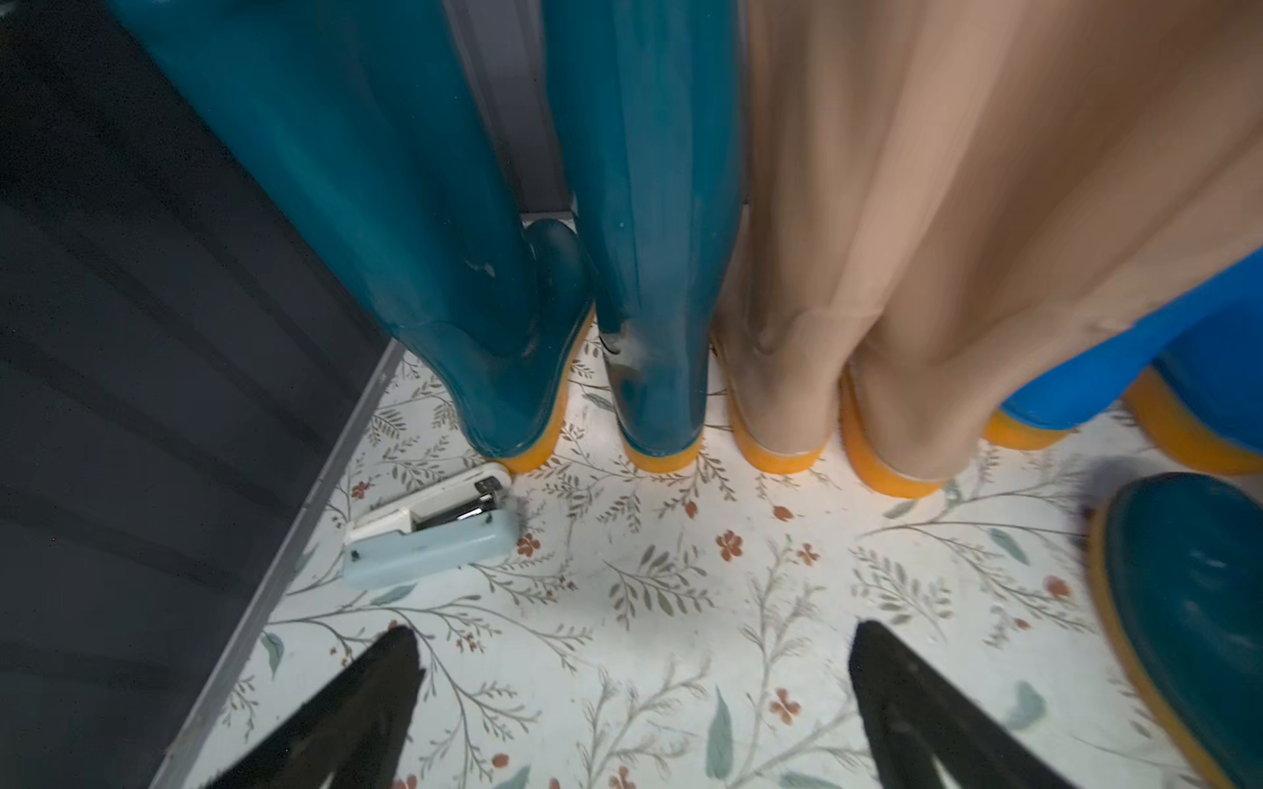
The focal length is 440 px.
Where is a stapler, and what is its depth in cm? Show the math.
Location: (427, 530)
Endpoints: (415, 491), (439, 571)
Apparent span = sqrt((439 - 415)**2 + (571 - 491)**2) = 84 px
Physical span ~ 4.9 cm
Distance from the camera = focal length * physical span / apparent span = 440 * 4.9 / 84 = 25.7 cm
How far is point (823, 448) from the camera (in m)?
0.275
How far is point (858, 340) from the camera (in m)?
0.187
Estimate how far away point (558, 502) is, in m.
0.298
